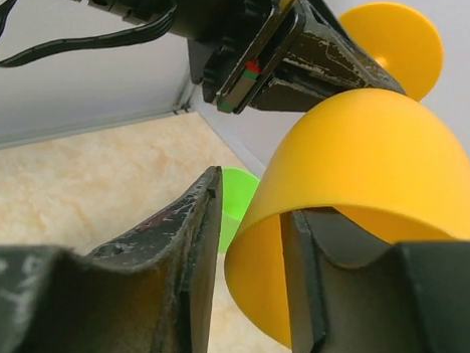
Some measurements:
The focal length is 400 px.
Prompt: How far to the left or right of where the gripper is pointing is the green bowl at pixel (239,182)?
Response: left: 2.3 centimetres

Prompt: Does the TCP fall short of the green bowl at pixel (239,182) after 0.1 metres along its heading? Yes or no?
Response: yes

